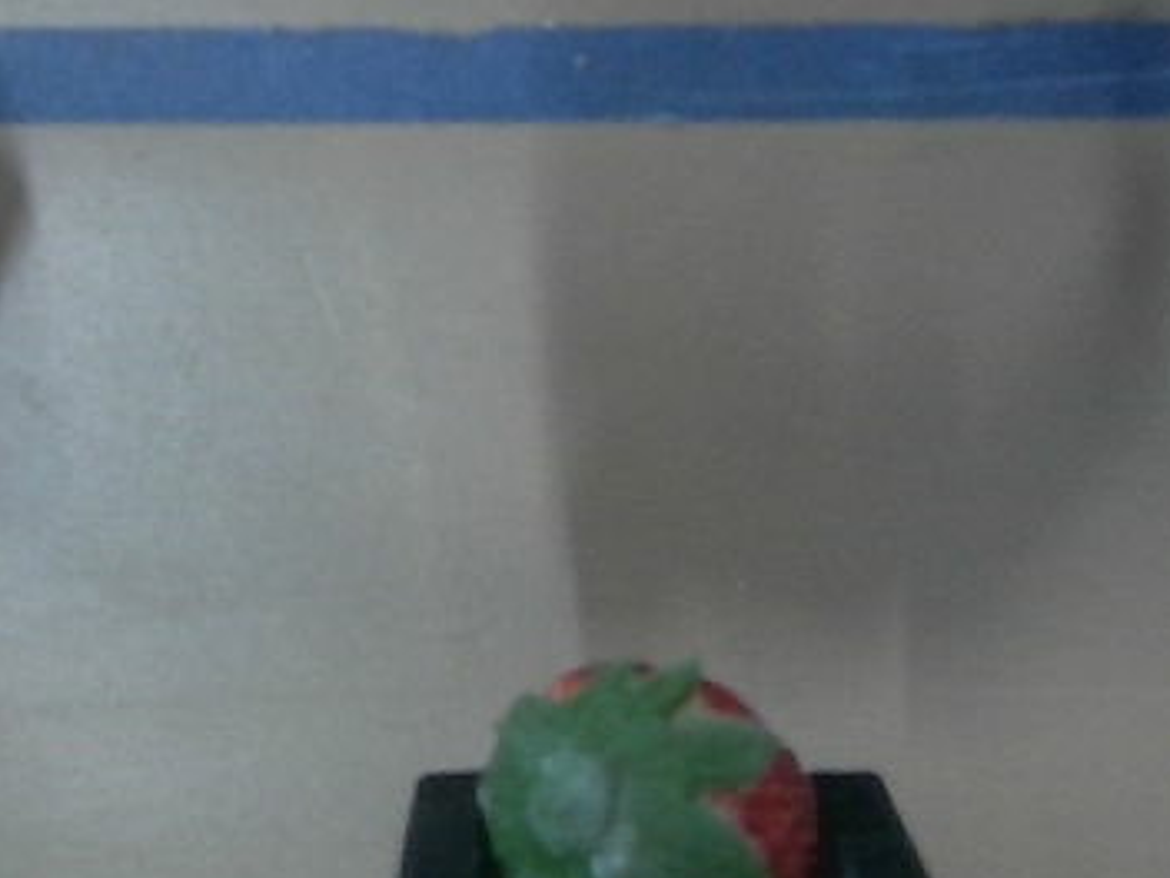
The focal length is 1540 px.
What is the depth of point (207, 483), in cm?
17.3
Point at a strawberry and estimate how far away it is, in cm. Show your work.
Position in the image: (653, 826)
Edges: (493, 849), (816, 849)
Span in the image = 816 - 493 = 323 px
True span ≈ 2.8 cm
Depth = focal length · true span / span in the image = 1540 · 2.8 / 323 = 13.3 cm
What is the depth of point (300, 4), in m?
0.16
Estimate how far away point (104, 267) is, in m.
0.17
